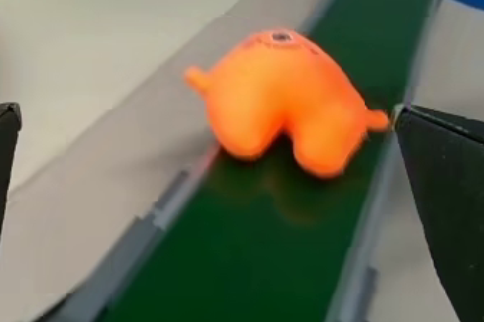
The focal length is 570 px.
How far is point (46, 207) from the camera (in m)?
0.350
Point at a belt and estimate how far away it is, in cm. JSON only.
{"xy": [259, 288], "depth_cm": 24.0}
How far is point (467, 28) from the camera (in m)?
0.638
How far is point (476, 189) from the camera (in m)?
0.079
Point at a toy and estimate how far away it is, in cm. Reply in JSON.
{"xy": [280, 102], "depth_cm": 30.1}
